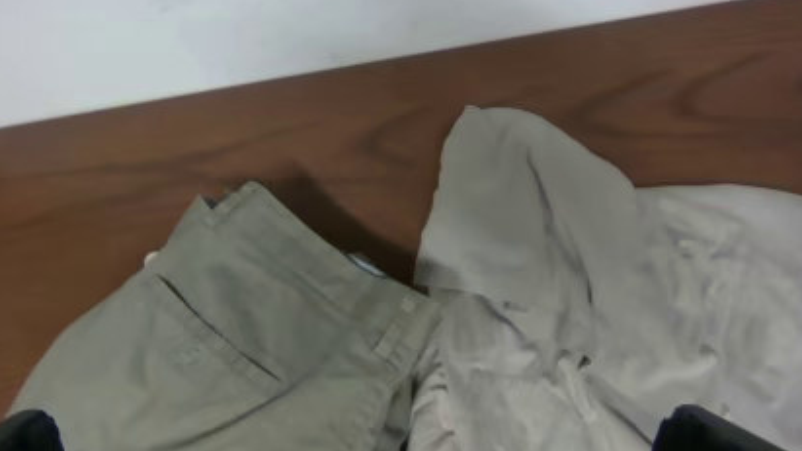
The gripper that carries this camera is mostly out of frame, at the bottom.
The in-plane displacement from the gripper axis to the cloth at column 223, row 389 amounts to 9.1 centimetres left and 21.9 centimetres down.
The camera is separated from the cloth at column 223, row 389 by 42.5 centimetres.
